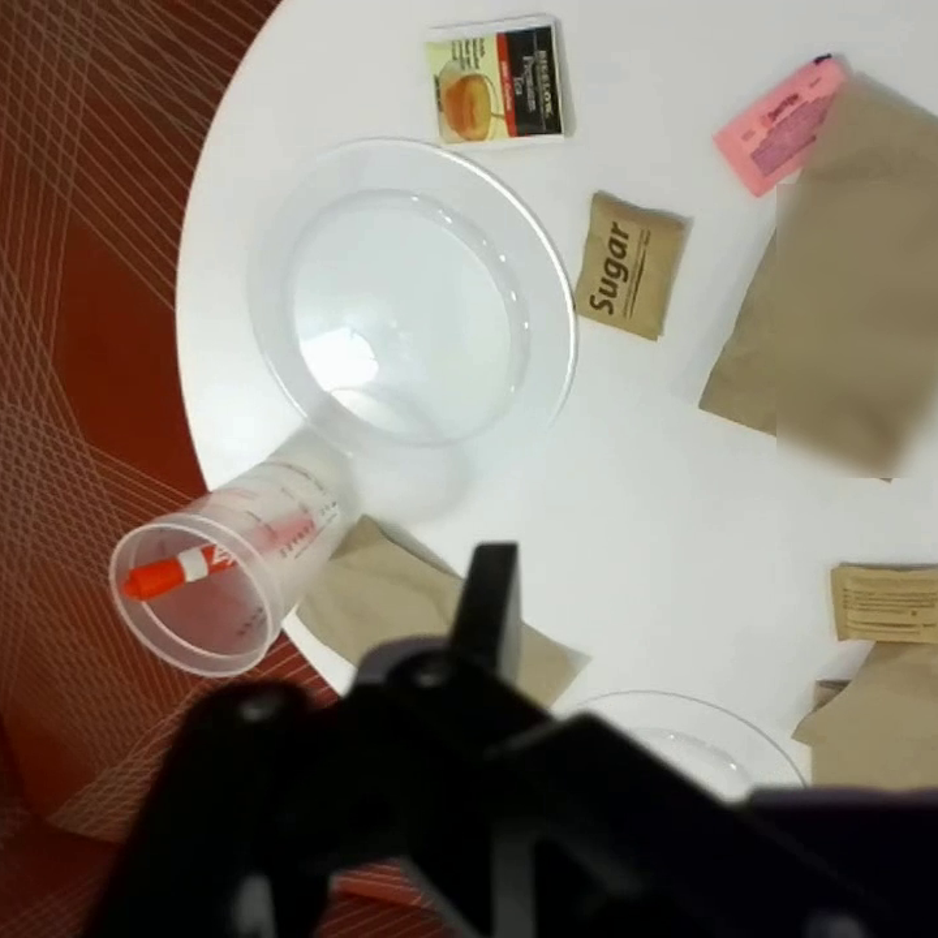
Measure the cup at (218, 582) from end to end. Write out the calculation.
Real size ~ 13.8 cm
Opposite edges: (135, 632), (351, 505)
Size in the image = sqrt((351 - 135)**2 + (632 - 505)**2) = 251 px
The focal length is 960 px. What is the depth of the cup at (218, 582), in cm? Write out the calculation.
Depth = focal length * real size / size in the image = 960 * 13.8 / 251 = 52.8 cm
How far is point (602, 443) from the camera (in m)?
0.521
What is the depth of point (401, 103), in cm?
46.2
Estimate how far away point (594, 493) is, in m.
0.537
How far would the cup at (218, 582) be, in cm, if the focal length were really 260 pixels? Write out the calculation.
Depth = focal length * real size / size in the image = 260 * 13.8 / 251 = 14.3 cm
